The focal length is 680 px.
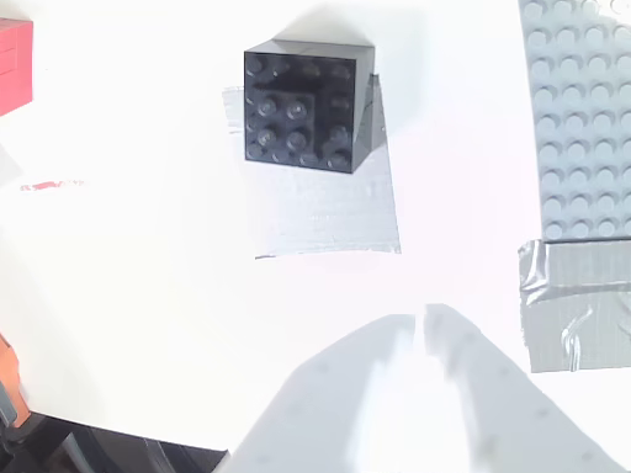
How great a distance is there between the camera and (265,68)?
0.589 feet

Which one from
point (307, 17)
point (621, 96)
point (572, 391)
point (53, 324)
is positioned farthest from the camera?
point (53, 324)

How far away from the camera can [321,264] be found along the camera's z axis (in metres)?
0.226

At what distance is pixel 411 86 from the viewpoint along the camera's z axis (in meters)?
0.189

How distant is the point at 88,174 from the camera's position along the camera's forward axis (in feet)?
0.801

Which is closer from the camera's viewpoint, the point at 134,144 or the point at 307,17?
the point at 307,17

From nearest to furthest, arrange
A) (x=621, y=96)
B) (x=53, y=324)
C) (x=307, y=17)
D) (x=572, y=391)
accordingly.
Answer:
(x=621, y=96) → (x=307, y=17) → (x=572, y=391) → (x=53, y=324)

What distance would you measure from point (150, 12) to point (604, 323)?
7.07 inches

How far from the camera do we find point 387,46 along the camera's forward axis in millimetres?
186

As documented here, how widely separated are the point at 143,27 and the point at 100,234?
0.087 meters

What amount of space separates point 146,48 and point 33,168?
3.17 inches

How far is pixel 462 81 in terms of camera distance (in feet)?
0.599

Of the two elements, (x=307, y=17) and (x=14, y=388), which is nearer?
(x=307, y=17)

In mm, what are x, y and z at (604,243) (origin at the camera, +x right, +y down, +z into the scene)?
(86, 3, 187)

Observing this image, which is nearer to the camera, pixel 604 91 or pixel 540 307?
pixel 604 91

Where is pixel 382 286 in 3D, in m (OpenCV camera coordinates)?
(0.022, 0.016, 0.221)

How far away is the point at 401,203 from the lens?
20.6 cm

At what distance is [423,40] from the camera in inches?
7.14

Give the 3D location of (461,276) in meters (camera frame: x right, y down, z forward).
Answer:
(0.046, 0.013, 0.210)

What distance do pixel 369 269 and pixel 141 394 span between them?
13.6cm

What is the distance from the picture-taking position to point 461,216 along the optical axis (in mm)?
201

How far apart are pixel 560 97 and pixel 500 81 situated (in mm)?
17

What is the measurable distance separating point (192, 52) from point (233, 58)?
1.5cm
